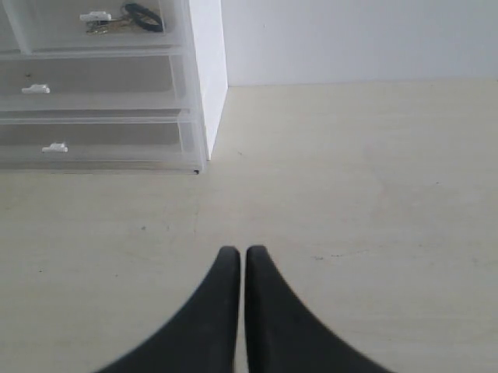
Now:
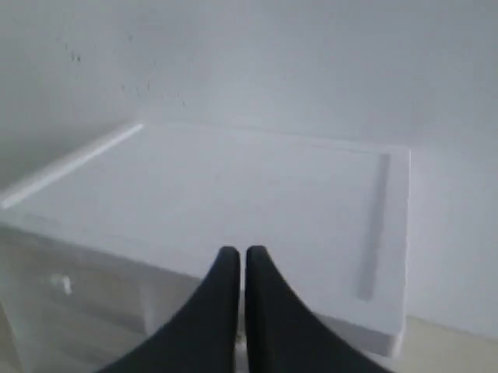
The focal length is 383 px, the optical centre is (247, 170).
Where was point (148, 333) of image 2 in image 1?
[13, 51]
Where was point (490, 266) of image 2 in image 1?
[287, 25]
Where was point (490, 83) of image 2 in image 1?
out of view
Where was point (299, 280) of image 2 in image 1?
out of view
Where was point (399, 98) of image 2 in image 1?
out of view
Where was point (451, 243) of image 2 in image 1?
[258, 11]
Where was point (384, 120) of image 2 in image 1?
out of view
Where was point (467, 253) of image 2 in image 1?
[270, 17]
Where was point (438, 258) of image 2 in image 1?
[253, 28]
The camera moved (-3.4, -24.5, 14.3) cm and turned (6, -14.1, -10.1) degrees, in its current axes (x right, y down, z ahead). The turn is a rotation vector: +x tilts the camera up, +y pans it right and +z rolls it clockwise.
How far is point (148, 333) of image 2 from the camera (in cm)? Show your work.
In image 1: (13, 51)
Lens distortion: small
Corrected for the turn = (13, 51) rotated by (-6, 14.1, 10.1) degrees = (149, 77)
Parallax in y = 77 - 333 = -256 px
Pixels from centre = 77 - 170 = -93 px
Depth = (focal length · move down - pixels from centre · move ahead) / parallax = (383 · (-24.5) - (-93) · 14.3) / (-256) = (-9383.5 - (-1329.9)) / (-256) = -8053.6 / (-256) = 31.5 cm
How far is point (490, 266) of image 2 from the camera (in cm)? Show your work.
In image 1: (287, 25)
Lens distortion: small
Corrected for the turn = (287, 25) rotated by (-6, 14.1, 10.1) degrees = (406, 79)
Parallax in y = 79 - 266 = -187 px
Pixels from centre = 79 - 170 = -91 px
Depth = (focal length · move down - pixels from centre · move ahead) / parallax = (383 · (-24.5) - (-91) · 14.3) / (-187) = (-9383.5 - (-1301.3)) / (-187) = -8082.2 / (-187) = 43.2 cm
